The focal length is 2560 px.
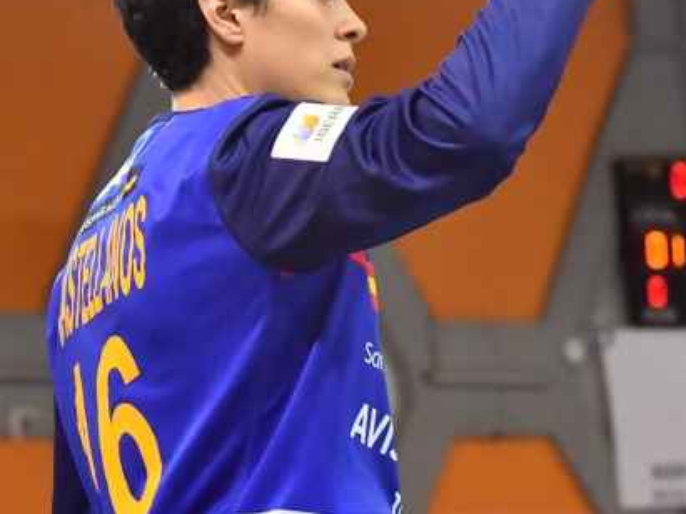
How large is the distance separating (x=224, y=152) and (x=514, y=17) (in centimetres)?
41

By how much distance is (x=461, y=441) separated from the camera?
821 inches

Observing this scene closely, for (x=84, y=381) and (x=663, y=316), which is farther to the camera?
(x=663, y=316)

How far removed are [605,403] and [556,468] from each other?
70cm

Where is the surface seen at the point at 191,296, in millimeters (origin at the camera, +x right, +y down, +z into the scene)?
(-191, 49, 3224)

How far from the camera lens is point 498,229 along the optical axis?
21.6 metres

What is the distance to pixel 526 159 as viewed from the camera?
2159 centimetres

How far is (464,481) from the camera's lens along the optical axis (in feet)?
68.2

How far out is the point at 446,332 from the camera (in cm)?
2099

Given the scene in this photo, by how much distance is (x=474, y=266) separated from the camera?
2135 cm

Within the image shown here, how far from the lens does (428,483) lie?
20554 mm

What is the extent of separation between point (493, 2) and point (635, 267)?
18312 millimetres

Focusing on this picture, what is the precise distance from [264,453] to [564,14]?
649 mm

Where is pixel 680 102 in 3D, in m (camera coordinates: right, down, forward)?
(2.95, -1.35, 22.46)

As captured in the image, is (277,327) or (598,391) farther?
(598,391)

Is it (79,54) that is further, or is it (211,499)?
(79,54)

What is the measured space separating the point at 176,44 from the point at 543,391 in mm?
17979

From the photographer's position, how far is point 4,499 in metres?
18.9

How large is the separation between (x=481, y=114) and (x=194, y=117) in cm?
54

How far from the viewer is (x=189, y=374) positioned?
323 centimetres

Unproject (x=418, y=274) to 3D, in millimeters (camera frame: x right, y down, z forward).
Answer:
(616, 144, 21048)
